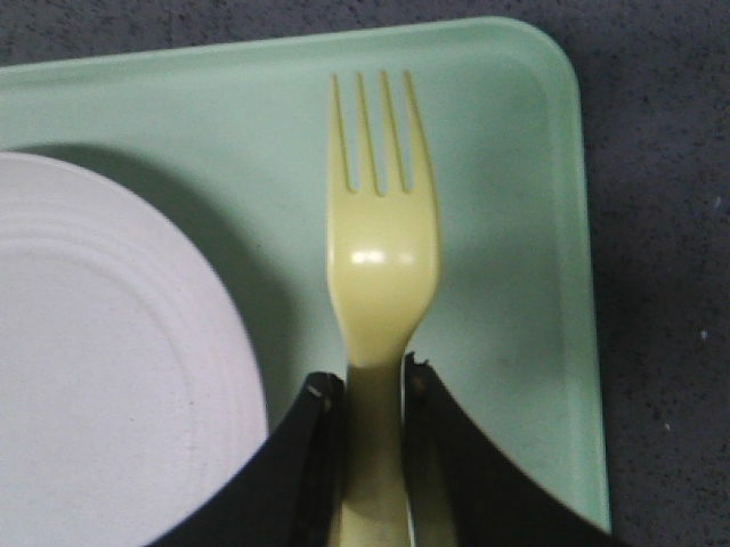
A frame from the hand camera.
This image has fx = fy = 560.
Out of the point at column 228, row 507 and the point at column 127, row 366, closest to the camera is the point at column 228, row 507.
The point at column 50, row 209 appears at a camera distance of 23.2 centimeters.
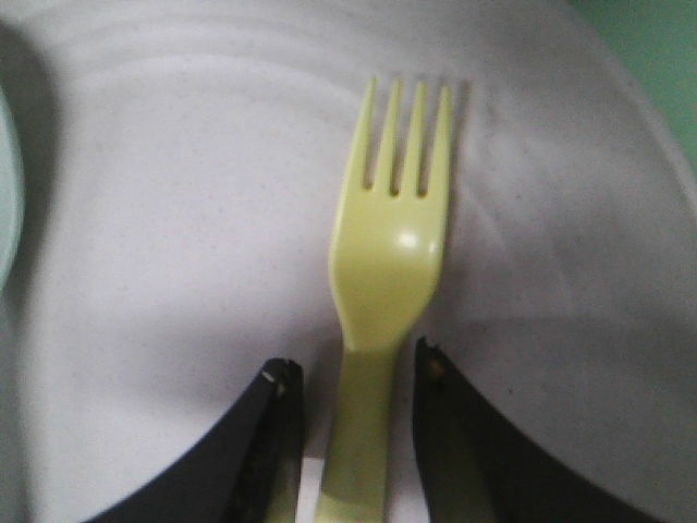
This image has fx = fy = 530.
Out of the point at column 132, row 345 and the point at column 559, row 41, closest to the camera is the point at column 559, row 41.
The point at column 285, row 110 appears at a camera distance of 12.8 centimeters.
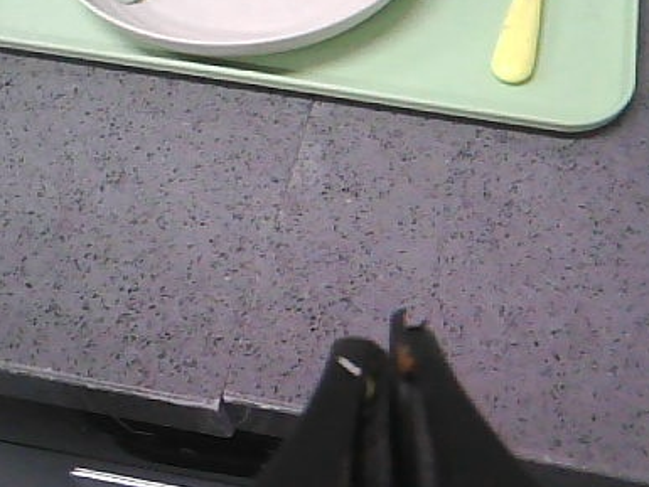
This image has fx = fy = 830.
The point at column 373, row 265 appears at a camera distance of 38.4 centimeters.
